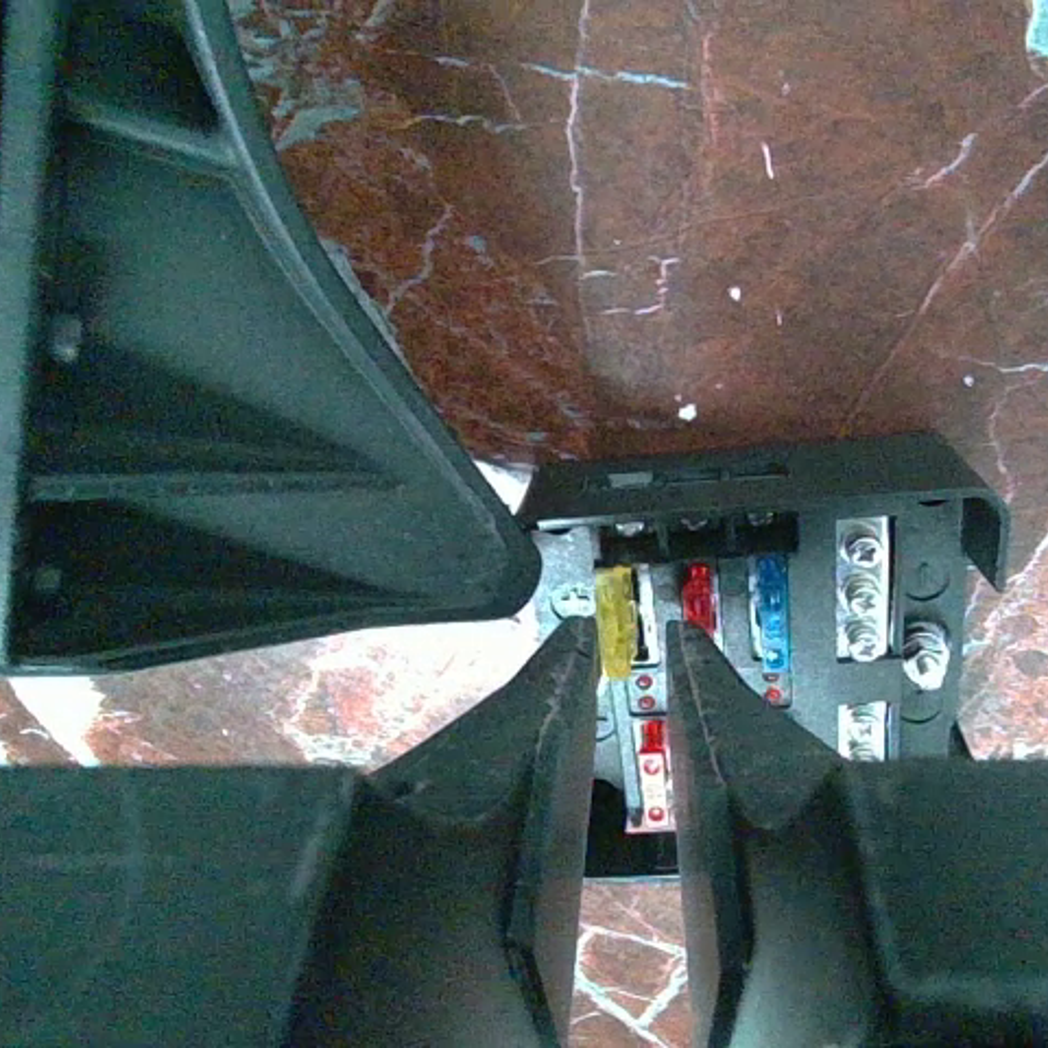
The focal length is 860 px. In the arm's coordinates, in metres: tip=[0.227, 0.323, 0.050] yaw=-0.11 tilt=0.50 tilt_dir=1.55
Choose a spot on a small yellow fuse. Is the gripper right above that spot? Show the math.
Small yellow fuse: pixel (614, 579)
Where the gripper would land: (605, 630)
Offset right in the picture ≈ 0.001 m
Offset up in the picture ≈ 0.007 m
Picture right, in the arm's axes = (cos(yaw), sin(yaw)) = (cos(-0.11), sin(-0.11)) = (0.994, -0.110)
Picture up, in the arm's axes = (-sin(yaw), cos(yaw)) = (0.110, 0.994)
Move = offset right × picture right + offset up × picture up = 0.001 × (0.994, -0.110) + 0.007 × (0.110, 0.994) = (0.002, 0.007) m
Target = tip + move = (0.227, 0.323) + (0.002, 0.007) = (0.229, 0.330) m
Length of the move = √(0.002² + 0.007²) = 0.007 m
Lined up (within 0.02 m)? 0.007 < 0.02, so yes
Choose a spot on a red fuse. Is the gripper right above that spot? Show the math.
Red fuse: pixel (697, 599)
Where the gripper would land: (605, 630)
Offset right in the picture ≈ 0.017 m
Offset up in the picture ≈ 0.004 m
Picture right, in the arm's axes = (cos(yaw), sin(yaw)) = (cos(-0.11), sin(-0.11)) = (0.994, -0.110)
Picture up, in the arm's axes = (-sin(yaw), cos(yaw)) = (0.110, 0.994)
Move = offset right × picture right + offset up × picture up = 0.017 × (0.994, -0.110) + 0.004 × (0.110, 0.994) = (0.017, 0.002) m
Target = tip + move = (0.227, 0.323) + (0.017, 0.002) = (0.244, 0.325) m
Length of the move = √(0.017² + 0.002²) = 0.017 m
Lined up (within 0.02 m)? 0.017 < 0.02, so yes
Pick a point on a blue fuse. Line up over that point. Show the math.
Blue fuse: pixel (769, 568)
Where the gripper would land: (605, 630)
Offset right in the picture ≈ 0.029 m
Offset up in the picture ≈ 0.007 m
Picture right, in the arm's axes = (cos(yaw), sin(yaw)) = (cos(-0.11), sin(-0.11)) = (0.994, -0.110)
Picture up, in the arm's axes = (-sin(yaw), cos(yaw)) = (0.110, 0.994)
Move = offset right × picture right + offset up × picture up = 0.029 × (0.994, -0.110) + 0.007 × (0.110, 0.994) = (0.030, 0.004) m
Target = tip + move = (0.227, 0.323) + (0.030, 0.004) = (0.257, 0.327) m
Length of the move = √(0.030² + 0.004²) = 0.030 m
Lined up before moving (within 0.02 m)? 0.030 ≥ 0.02, so no
